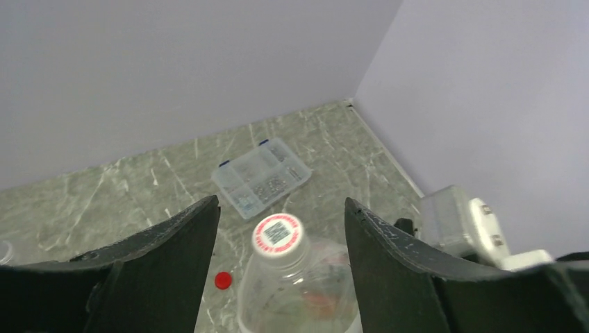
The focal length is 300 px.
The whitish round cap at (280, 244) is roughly 29 millimetres across.
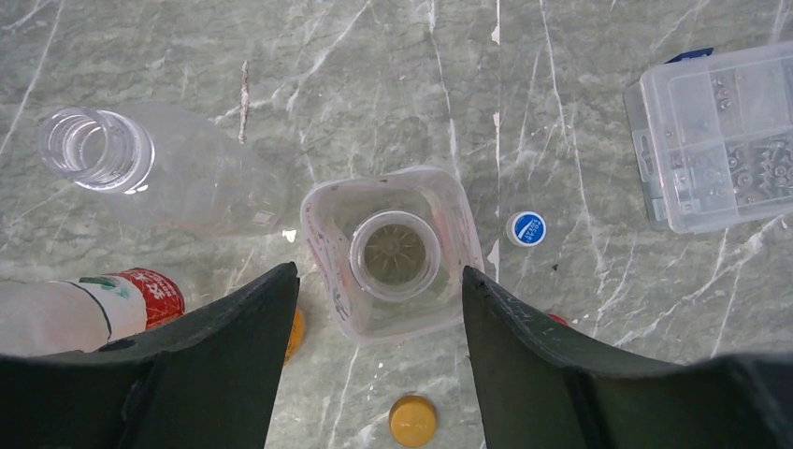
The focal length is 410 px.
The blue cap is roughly 32 millimetres across.
